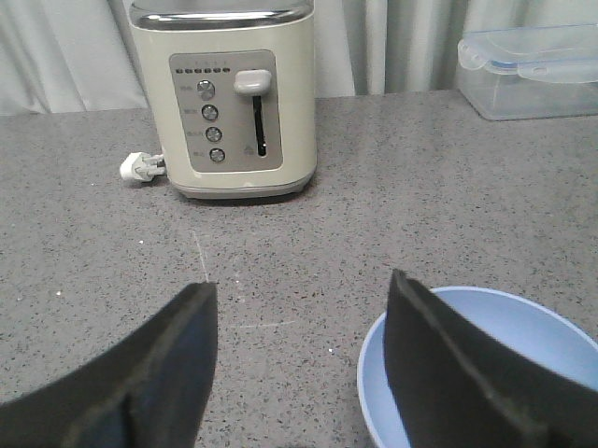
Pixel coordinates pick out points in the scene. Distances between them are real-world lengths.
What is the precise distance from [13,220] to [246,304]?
26.5cm

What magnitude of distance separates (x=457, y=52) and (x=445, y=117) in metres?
0.114

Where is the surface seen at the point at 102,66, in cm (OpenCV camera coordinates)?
(-26.5, -18.3, 61.9)

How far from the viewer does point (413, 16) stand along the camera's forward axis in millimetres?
615

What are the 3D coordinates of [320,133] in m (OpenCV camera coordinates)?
(0.025, -0.086, 0.570)

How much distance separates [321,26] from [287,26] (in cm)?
27.5

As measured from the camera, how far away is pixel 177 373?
0.282ft

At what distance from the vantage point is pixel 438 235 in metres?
0.407

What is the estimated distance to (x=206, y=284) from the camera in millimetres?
110

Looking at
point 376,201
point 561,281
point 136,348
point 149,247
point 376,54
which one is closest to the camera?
point 136,348

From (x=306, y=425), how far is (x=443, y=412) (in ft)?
0.703

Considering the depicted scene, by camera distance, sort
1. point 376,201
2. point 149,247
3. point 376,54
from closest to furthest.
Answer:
point 149,247 < point 376,201 < point 376,54

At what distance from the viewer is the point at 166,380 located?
3.21 inches

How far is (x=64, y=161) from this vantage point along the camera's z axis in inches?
21.24

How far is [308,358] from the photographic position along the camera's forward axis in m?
0.312

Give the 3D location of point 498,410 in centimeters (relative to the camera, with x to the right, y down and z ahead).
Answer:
(2.9, 3.0, 6.7)

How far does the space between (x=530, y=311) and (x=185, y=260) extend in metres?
0.264

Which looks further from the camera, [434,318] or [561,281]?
[561,281]

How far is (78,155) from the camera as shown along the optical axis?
1.806 feet

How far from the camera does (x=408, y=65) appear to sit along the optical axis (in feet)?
2.159

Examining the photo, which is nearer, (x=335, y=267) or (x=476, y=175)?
(x=335, y=267)

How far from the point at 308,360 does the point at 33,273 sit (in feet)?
0.818

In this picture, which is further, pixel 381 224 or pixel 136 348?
pixel 381 224
